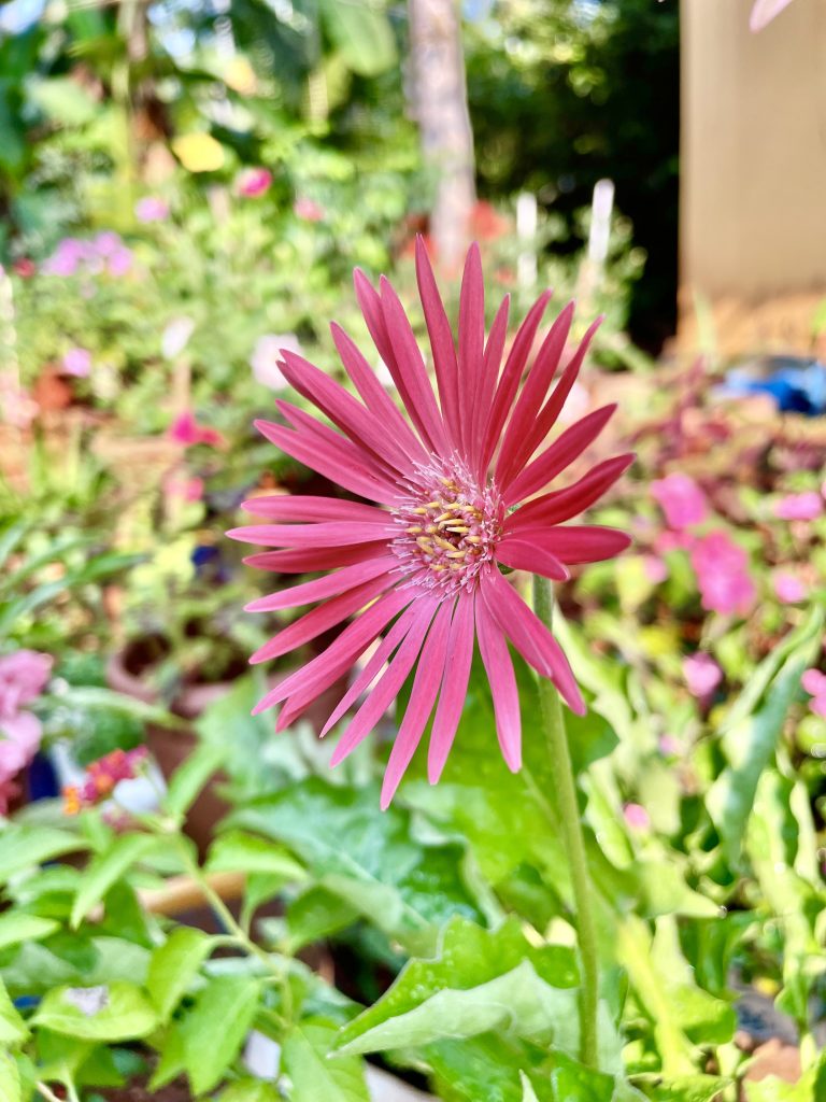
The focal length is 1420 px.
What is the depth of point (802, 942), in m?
0.32
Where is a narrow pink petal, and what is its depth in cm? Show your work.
Location: (441, 341)
Edges: (418, 236), (458, 446)
Size in the image = √((458 - 418)² + (446 - 236)²) = 214 px
Real size ≈ 3.4 cm
Depth = focal length · real size / size in the image = 1420 · 3.4 / 214 = 22.6 cm
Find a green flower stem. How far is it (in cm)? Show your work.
Location: (572, 843)
Edges: (537, 576), (596, 1068)
Size in the image = √((596 - 537)² + (1068 - 576)²) = 496 px
Real size ≈ 8.3 cm
Depth = focal length · real size / size in the image = 1420 · 8.3 / 496 = 23.8 cm
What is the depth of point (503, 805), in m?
0.32
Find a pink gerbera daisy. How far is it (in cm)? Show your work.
Location: (431, 518)
Edges: (383, 805), (475, 249)
Size in the image = √((475 - 383)² + (805 - 249)²) = 564 px
Real size ≈ 9.2 cm
Depth = focal length · real size / size in the image = 1420 · 9.2 / 564 = 23.2 cm
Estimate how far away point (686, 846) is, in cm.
36.4
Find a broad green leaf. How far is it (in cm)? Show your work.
Location: (366, 857)
Edges: (267, 796), (475, 916)
Size in the image = √((475 - 267)² + (916 - 796)²) = 240 px
Real size ≈ 5.8 cm
Depth = focal length · real size / size in the image = 1420 · 5.8 / 240 = 34.3 cm
